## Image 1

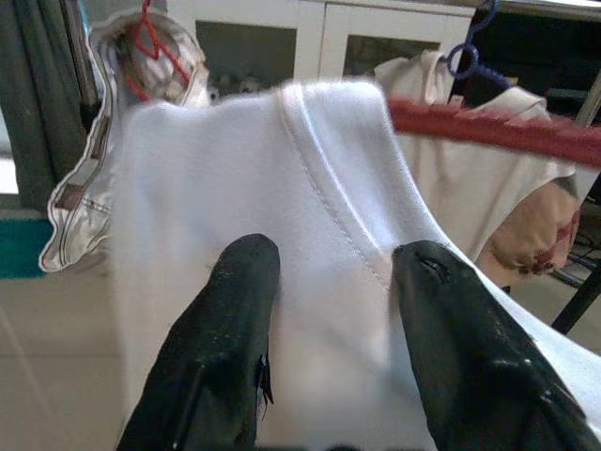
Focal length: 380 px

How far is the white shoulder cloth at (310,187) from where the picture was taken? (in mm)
100
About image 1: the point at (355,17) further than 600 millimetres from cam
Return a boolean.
True
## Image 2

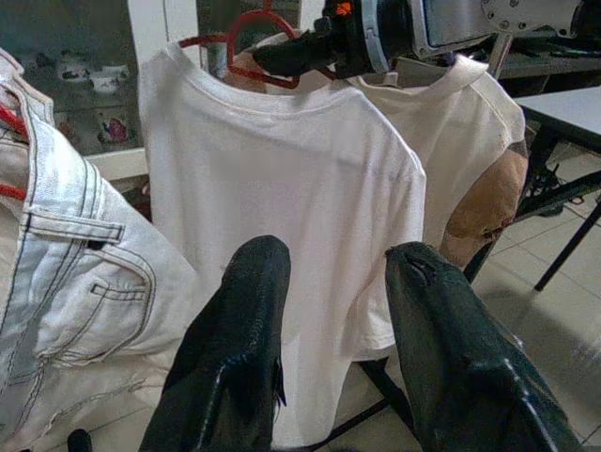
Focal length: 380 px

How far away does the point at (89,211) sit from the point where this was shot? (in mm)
218
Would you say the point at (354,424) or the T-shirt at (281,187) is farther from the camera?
point at (354,424)
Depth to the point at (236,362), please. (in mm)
60
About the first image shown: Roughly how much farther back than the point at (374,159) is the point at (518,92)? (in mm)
369
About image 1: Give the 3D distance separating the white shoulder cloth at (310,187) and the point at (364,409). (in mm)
60
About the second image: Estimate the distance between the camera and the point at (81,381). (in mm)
324
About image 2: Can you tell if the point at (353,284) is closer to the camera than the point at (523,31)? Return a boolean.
False
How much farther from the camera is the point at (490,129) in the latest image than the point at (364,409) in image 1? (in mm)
333
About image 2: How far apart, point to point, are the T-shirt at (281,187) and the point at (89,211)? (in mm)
237
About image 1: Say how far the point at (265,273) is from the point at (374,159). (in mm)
41
